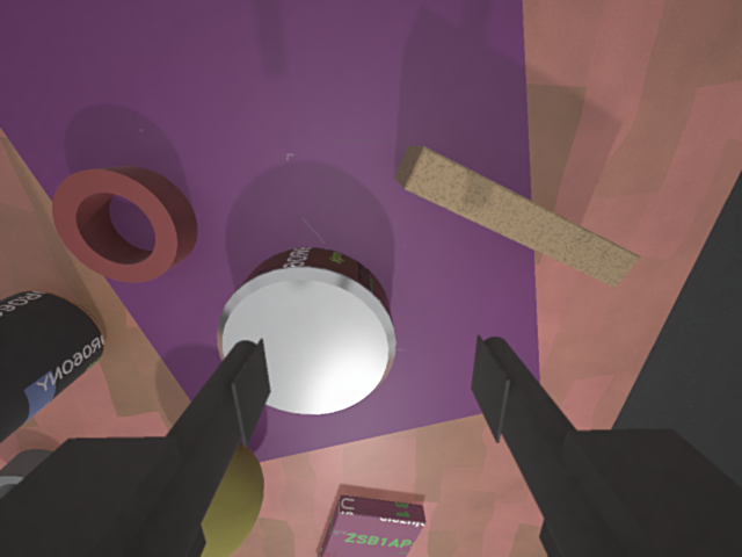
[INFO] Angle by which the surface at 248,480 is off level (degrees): 89
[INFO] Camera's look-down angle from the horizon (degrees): 66
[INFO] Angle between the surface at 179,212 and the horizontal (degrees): 90
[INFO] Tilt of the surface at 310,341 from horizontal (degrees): 0
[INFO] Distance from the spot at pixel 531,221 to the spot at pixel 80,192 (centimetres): 18.2
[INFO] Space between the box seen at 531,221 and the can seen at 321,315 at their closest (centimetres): 4.4
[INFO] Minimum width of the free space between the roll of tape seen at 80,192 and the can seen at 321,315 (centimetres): 3.0
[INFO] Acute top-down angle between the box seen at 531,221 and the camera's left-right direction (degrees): 24
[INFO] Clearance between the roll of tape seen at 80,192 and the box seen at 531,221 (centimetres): 9.9
